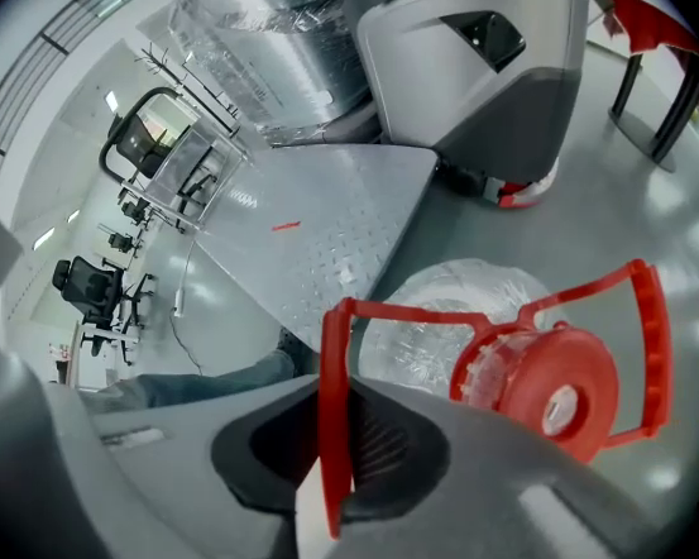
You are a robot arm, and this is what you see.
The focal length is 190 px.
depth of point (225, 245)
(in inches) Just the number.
27.5
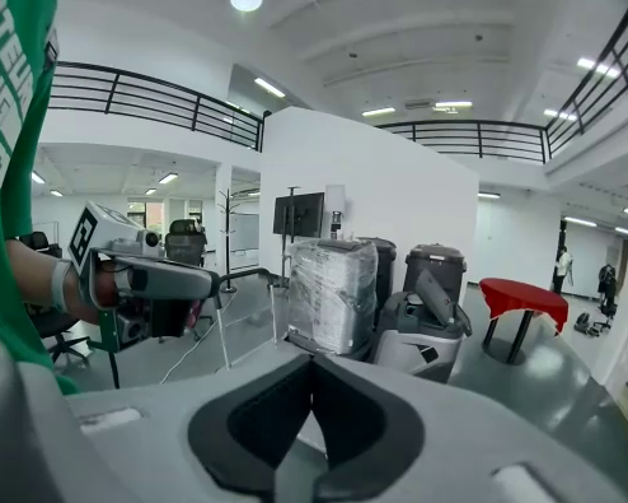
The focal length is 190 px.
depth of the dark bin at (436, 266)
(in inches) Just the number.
63.3
